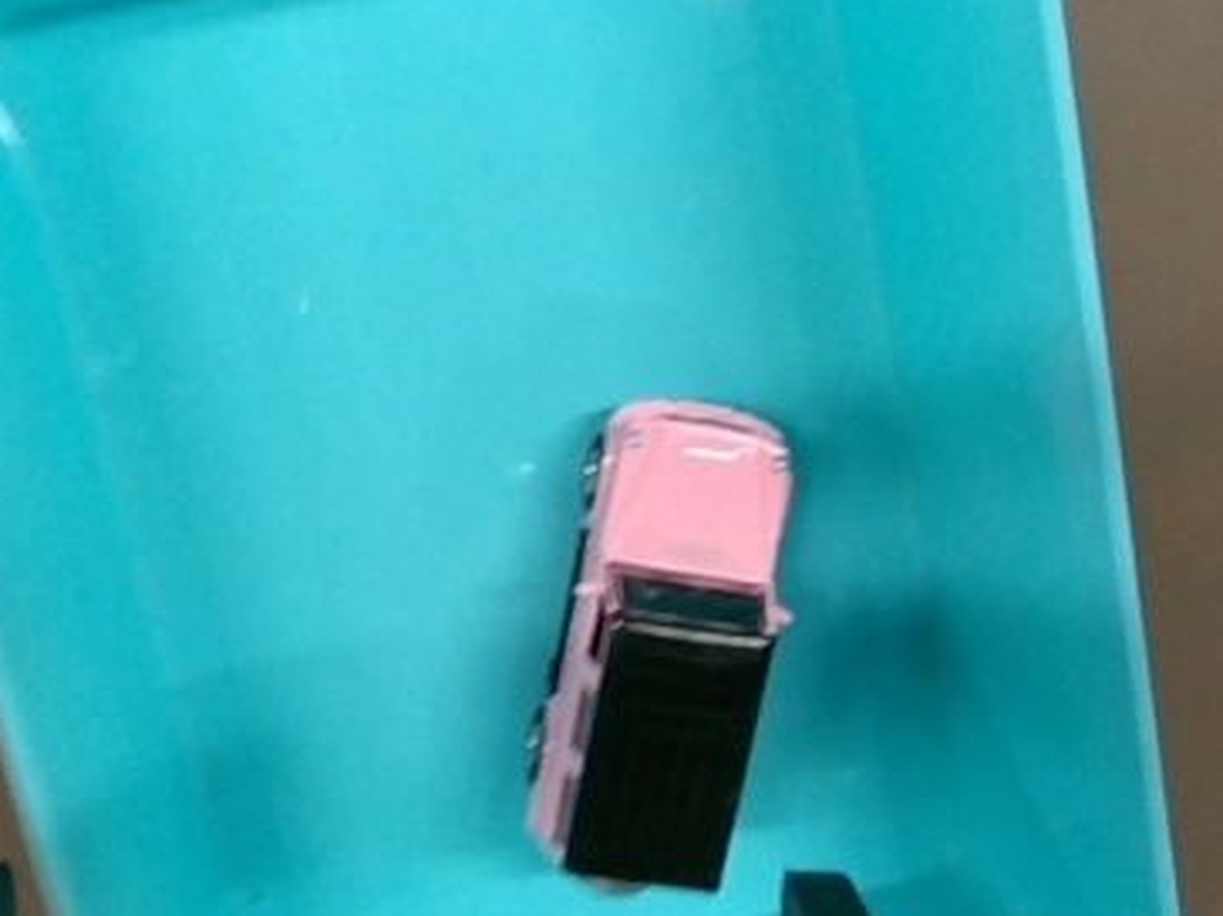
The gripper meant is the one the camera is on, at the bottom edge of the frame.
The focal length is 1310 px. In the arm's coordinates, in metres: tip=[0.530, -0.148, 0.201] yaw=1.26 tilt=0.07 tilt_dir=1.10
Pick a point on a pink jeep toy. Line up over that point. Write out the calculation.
Pink jeep toy: at (658, 675)
Going straight down, the gripper lands at: (397, 549)
Offset right in the image ≈ 0.065 m
Offset up in the image ≈ -0.024 m
Image right, in the arm's axes = (cos(yaw), sin(yaw)) = (cos(1.26), sin(1.26)) = (0.306, 0.952)
Image up, in the arm's axes = (-sin(yaw), cos(yaw)) = (-0.952, 0.306)
Move = offset right × image right + offset up × image up = 0.065 × (0.306, 0.952) + (-0.024) × (-0.952, 0.306) = (0.043, 0.055) m
Target = tip + move = (0.530, -0.148) + (0.043, 0.055) = (0.573, -0.093) m
Distance to move = √(0.043² + 0.055²) = 0.070 m
Lined up before the move (within 0.02 m)? 0.070 ≥ 0.02, so no
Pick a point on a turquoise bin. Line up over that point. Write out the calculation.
Turquoise bin: at (335, 133)
Going straight down, the gripper lands at: (397, 549)
Offset right in the image ≈ -0.014 m
Offset up in the image ≈ 0.113 m
Image right, in the arm's axes = (cos(yaw), sin(yaw)) = (cos(1.26), sin(1.26)) = (0.306, 0.952)
Image up, in the arm's axes = (-sin(yaw), cos(yaw)) = (-0.952, 0.306)
Move = offset right × image right + offset up × image up = -0.014 × (0.306, 0.952) + 0.113 × (-0.952, 0.306) = (-0.112, 0.021) m
Target = tip + move = (0.530, -0.148) + (-0.112, 0.021) = (0.418, -0.127) m
Distance to move = √((-0.112)² + 0.021²) = 0.114 m
Lined up before the move (within 0.02 m)? 0.114 ≥ 0.02, so no
